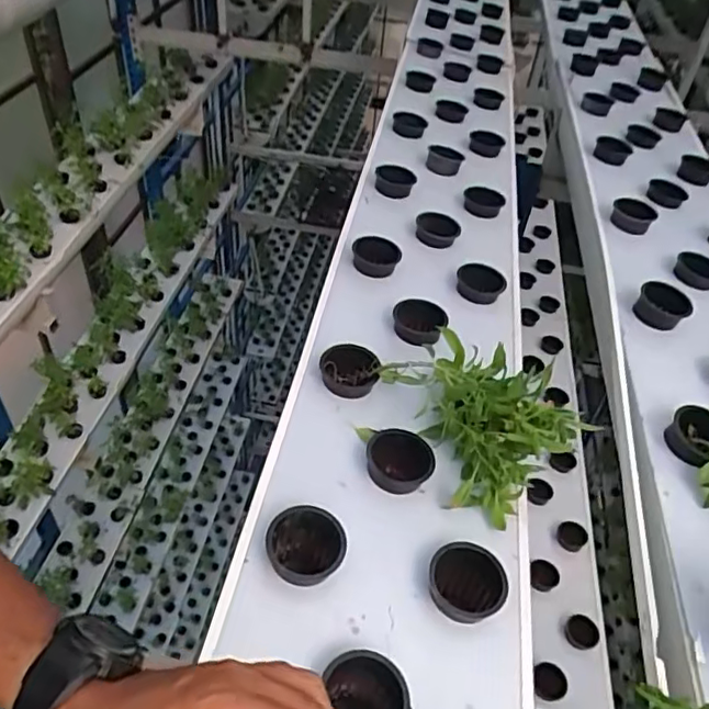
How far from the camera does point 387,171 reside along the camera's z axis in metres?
1.15

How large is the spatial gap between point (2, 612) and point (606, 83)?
1.70 m

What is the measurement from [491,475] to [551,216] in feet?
6.42

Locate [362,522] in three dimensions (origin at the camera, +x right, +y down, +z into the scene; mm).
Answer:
(9, 180, 678)

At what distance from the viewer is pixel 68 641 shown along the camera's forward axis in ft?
1.08

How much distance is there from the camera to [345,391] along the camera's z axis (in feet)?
2.59

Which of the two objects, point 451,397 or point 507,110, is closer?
point 451,397

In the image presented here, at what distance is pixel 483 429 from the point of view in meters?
0.71

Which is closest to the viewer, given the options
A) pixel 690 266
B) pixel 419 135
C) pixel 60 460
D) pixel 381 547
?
pixel 381 547

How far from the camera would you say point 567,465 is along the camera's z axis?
172.2 cm

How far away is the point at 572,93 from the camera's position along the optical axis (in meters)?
1.68

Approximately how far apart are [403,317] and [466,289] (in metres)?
0.14

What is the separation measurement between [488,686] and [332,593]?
0.16 meters

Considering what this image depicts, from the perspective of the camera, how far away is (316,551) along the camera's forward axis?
0.68 m

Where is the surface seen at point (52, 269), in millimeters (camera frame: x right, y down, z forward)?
(-1119, -315, 2347)

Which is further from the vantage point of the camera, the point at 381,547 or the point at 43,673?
the point at 381,547

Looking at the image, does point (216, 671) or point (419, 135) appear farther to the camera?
point (419, 135)

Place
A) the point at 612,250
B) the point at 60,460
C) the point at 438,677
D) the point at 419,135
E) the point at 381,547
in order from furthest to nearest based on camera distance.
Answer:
the point at 60,460
the point at 419,135
the point at 612,250
the point at 381,547
the point at 438,677

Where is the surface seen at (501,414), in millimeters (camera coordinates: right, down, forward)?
(162, 66, 702)

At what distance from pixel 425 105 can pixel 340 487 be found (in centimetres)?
105.3

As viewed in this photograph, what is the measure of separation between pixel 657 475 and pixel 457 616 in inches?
12.41

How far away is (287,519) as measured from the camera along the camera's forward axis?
25.54 inches

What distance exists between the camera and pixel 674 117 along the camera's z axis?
1.44 metres
